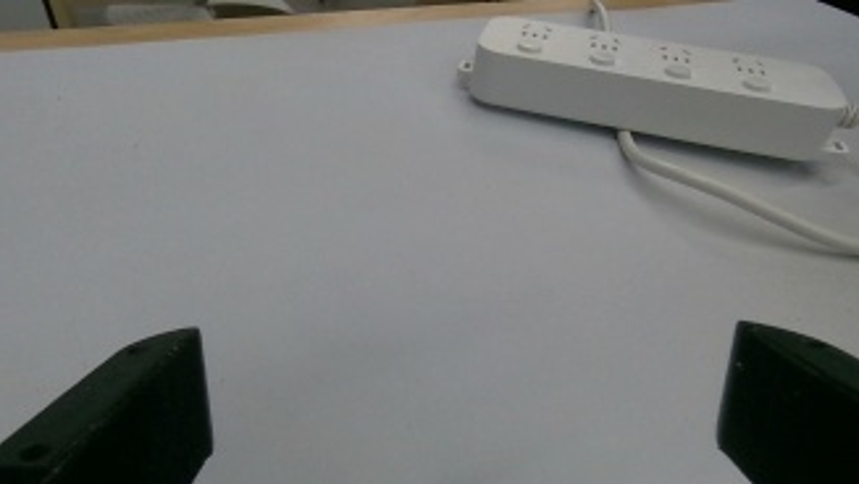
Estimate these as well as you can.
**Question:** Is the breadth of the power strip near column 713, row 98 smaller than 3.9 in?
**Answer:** yep

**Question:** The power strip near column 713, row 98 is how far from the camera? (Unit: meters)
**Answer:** Depth: 0.31 m.

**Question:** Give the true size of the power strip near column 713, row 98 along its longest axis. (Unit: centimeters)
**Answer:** 20 cm, roughly.

